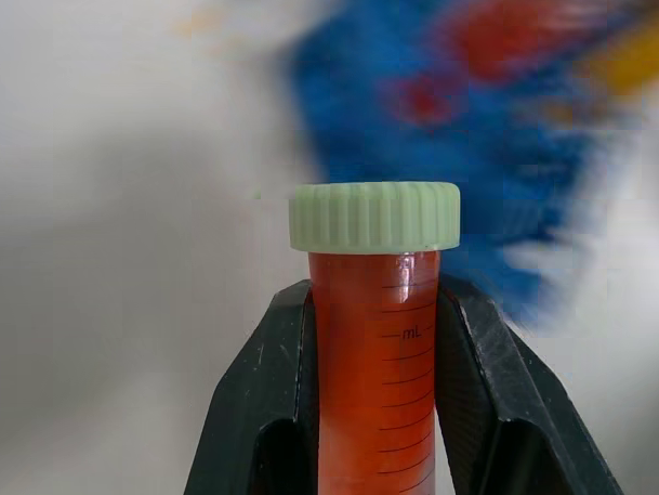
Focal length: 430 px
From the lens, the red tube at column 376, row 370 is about 8.1 cm away.
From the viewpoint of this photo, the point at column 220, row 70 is 17.1 cm away.
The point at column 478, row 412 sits 6.2 cm from the camera.
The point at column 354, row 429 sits 8.4 cm from the camera.
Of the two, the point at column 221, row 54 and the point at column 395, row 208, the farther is the point at column 221, row 54.
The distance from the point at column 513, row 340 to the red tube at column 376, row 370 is 2.6 cm.
